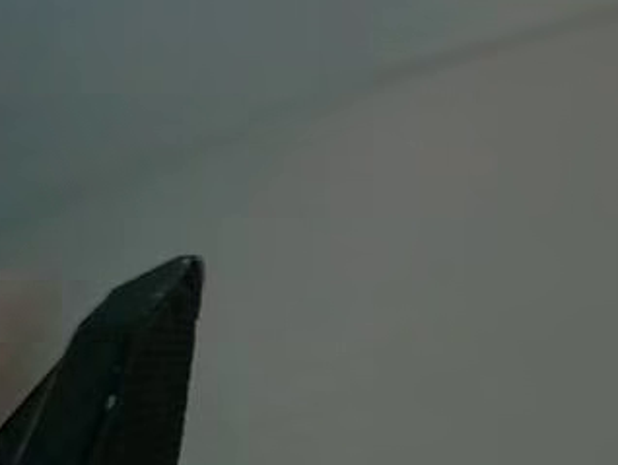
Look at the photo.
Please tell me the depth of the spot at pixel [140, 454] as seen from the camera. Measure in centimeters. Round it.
approx. 9 centimeters

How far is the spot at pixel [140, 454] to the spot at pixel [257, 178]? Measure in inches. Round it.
approx. 32 inches

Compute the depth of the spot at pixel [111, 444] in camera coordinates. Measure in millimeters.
approx. 78 millimeters

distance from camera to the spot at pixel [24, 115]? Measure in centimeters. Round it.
approx. 91 centimeters

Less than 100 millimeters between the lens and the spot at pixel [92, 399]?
yep

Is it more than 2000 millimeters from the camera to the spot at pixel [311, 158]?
nope

